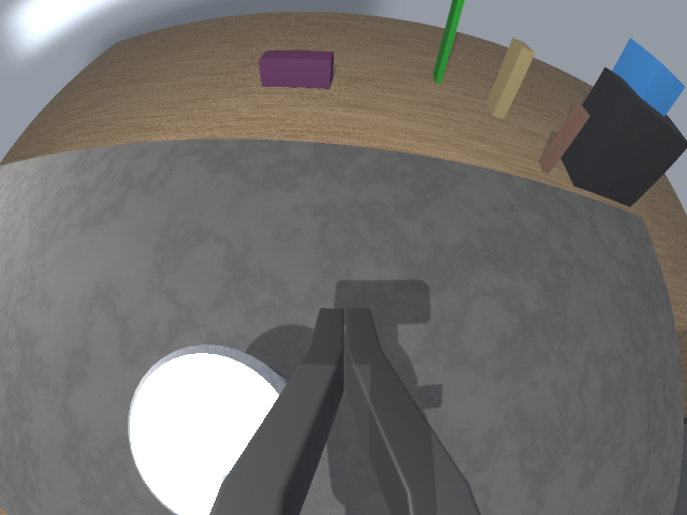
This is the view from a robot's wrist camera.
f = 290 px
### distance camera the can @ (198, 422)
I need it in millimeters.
80 mm

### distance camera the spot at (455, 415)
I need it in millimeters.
181 mm

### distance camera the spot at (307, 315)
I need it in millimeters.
213 mm

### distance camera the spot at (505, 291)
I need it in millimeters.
230 mm

